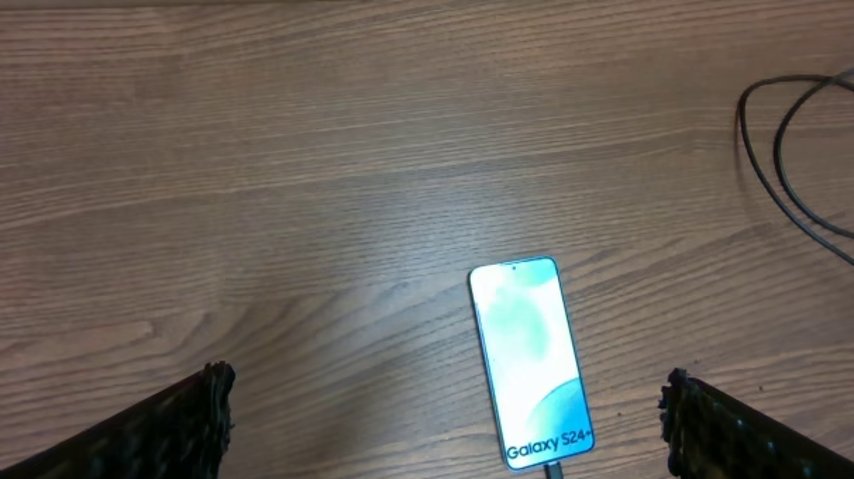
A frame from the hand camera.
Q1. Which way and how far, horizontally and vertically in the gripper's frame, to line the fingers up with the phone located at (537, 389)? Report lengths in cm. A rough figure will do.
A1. right by 7 centimetres and down by 20 centimetres

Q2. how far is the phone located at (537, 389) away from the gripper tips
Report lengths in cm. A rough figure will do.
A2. ~29 centimetres

